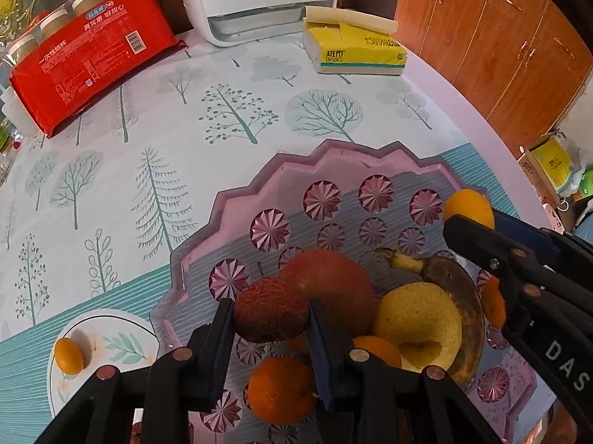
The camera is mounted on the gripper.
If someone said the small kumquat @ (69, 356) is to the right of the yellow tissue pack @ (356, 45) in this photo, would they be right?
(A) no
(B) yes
A
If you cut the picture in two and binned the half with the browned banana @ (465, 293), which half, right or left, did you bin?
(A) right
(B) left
A
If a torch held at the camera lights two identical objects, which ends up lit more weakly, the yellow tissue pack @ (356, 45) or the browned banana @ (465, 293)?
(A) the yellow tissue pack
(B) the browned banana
A
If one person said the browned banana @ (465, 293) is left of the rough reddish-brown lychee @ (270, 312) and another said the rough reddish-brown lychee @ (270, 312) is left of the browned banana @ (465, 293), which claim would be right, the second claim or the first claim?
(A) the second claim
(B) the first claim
A
